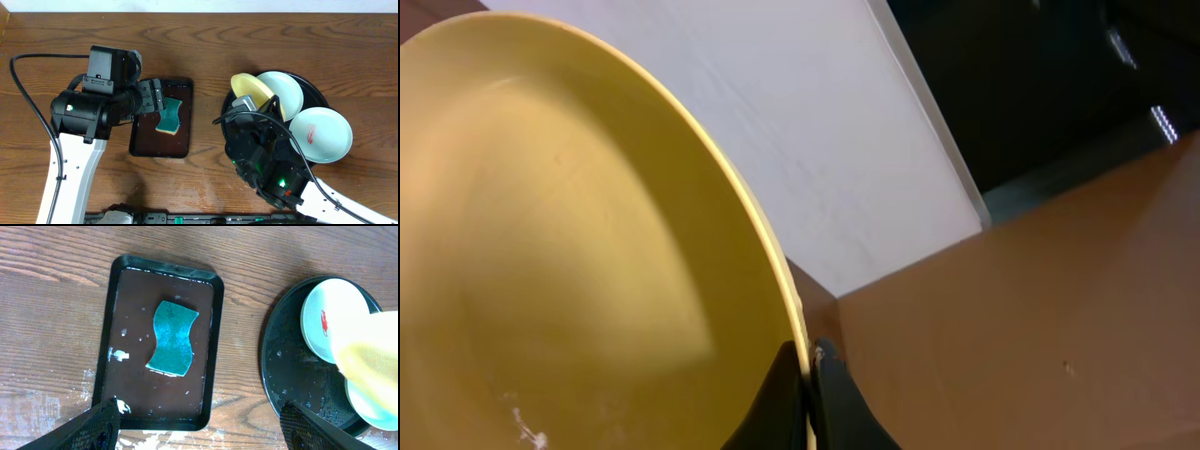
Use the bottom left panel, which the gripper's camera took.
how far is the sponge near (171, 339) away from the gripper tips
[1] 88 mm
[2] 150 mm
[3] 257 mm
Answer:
3
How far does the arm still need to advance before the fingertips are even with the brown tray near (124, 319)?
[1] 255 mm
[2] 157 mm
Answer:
1
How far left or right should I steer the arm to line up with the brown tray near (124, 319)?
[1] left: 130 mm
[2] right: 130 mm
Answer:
1
